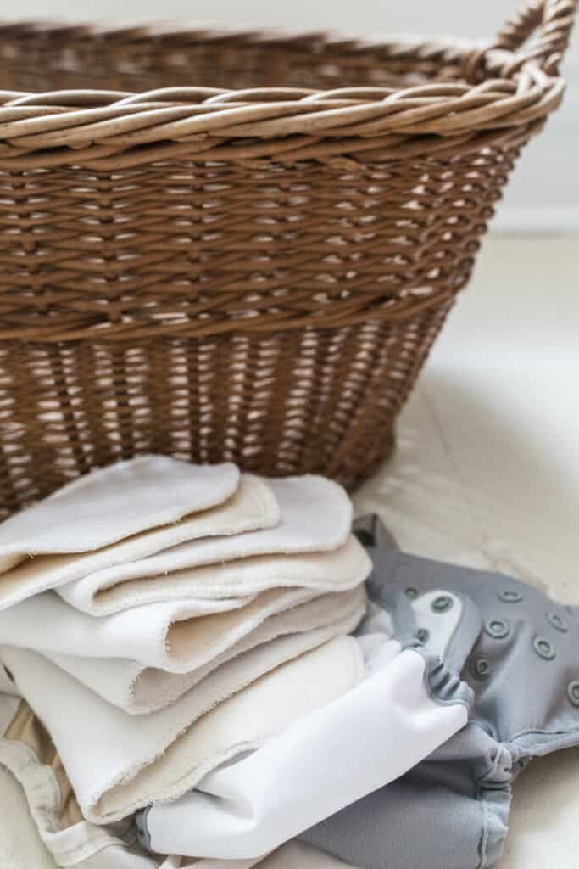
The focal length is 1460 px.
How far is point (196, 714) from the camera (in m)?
0.665
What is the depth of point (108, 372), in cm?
77.3
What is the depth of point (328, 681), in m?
0.684
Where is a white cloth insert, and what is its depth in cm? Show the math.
Position in the image: (173, 686)
Edge pixels: (95, 692), (363, 613)
Size in the image = √((363 - 95)² + (692 - 613)²) = 279 px
Physical size ≈ 13.0 cm
Distance = focal length · physical size / size in the image = 1460 · 13.0 / 279 = 68.0 cm
